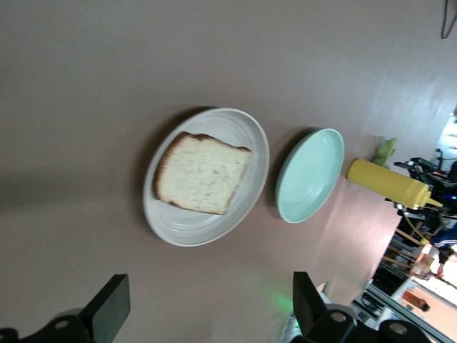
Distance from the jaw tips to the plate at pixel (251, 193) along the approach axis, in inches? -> Around 11.1 in to go.
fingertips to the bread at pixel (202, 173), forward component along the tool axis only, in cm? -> Looks like 21.4 cm.
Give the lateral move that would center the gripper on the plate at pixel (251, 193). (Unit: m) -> Close to 0.043 m to the right.
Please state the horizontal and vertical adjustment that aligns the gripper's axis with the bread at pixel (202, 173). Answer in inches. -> It's 1.1 in to the left and 1.8 in up in the gripper's frame.
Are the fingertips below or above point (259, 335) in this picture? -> The fingertips appear above point (259, 335) in the picture.
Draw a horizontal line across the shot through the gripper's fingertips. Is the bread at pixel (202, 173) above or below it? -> The bread at pixel (202, 173) appears above the gripper's fingertips in the shot.
